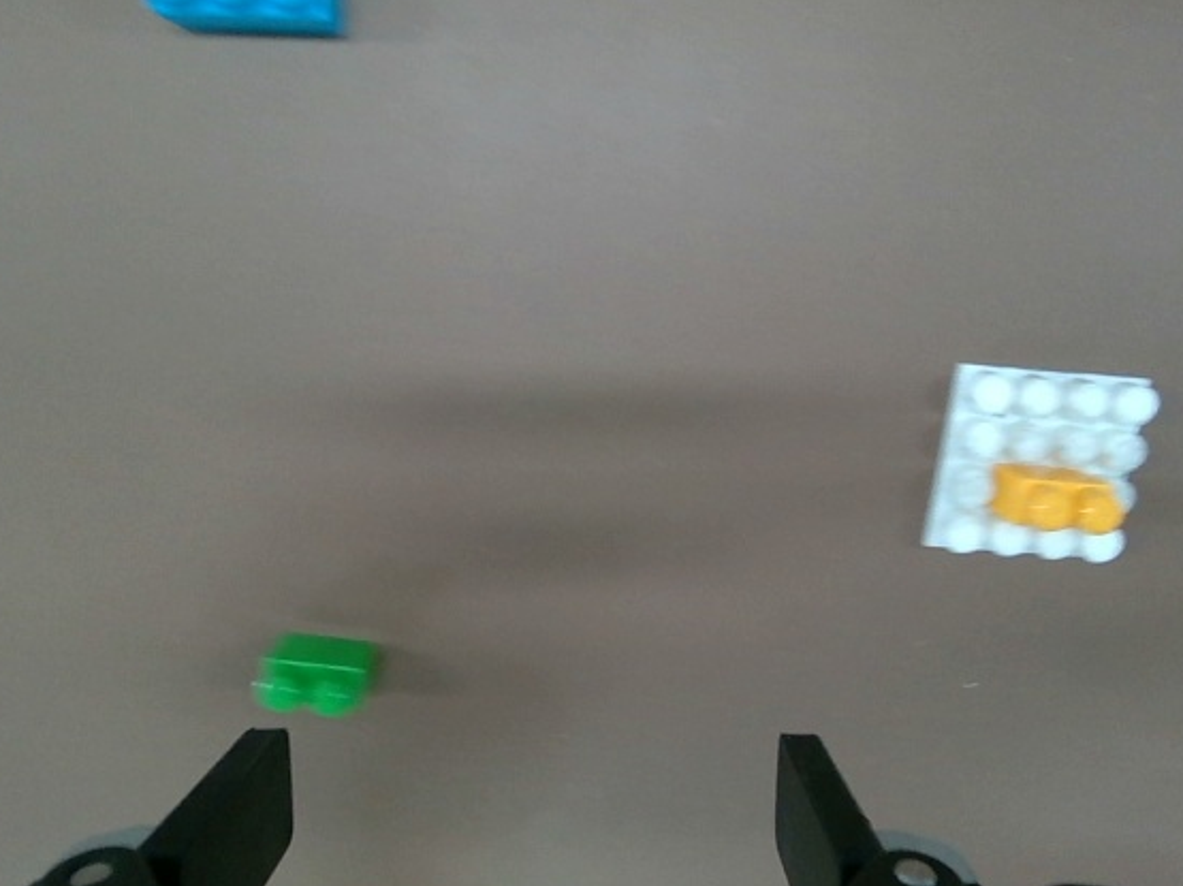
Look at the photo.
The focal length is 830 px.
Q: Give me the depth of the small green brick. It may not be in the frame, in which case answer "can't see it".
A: It's about 54.2 centimeters away.
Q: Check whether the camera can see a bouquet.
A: no
